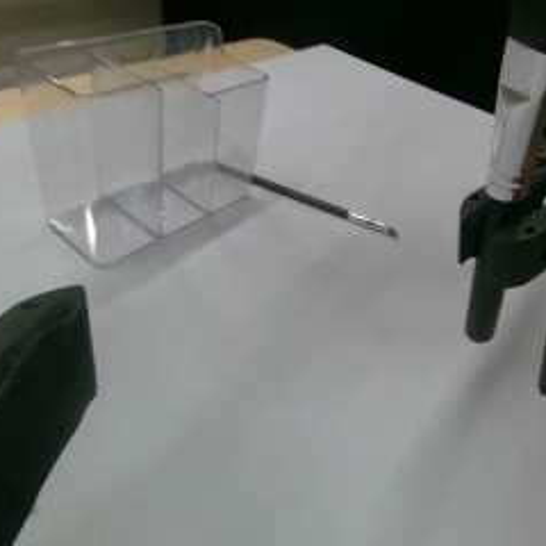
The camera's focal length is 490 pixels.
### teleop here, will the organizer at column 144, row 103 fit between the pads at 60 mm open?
Nope

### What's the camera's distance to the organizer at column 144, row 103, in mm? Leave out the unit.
232

